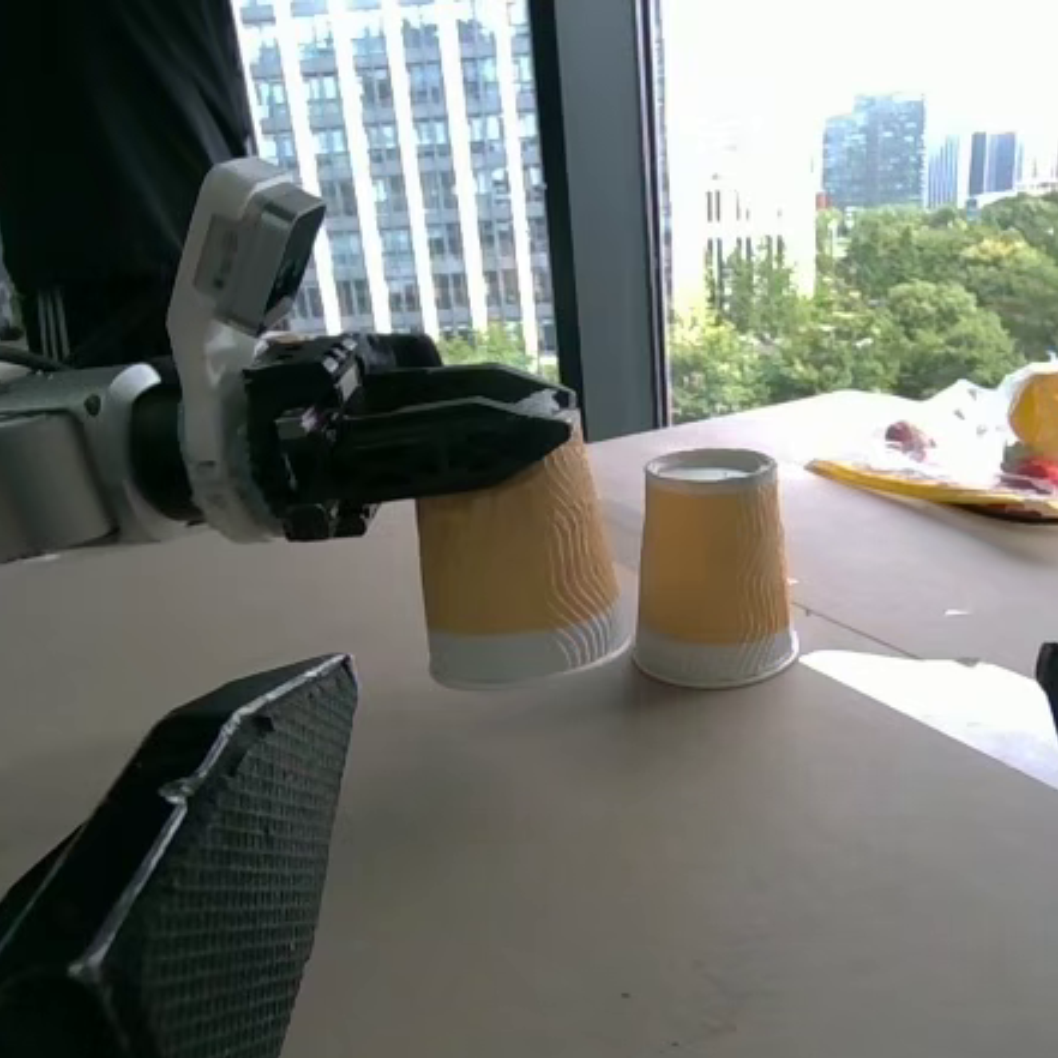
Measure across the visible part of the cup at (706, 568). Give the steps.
True size ≈ 6.0 cm
Edge pixels: (641, 568), (785, 568)
Size in the image = 785 - 641 = 144 px
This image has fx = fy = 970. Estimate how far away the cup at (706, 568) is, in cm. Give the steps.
Distance from the camera = focal length × true size / size in the image = 970 × 6.0 / 144 = 40.4 cm
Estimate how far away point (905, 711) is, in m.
0.37
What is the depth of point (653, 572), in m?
0.41
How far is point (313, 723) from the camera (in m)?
0.09
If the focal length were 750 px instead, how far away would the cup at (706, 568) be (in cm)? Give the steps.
Distance from the camera = focal length × true size / size in the image = 750 × 6.0 / 144 = 31.2 cm
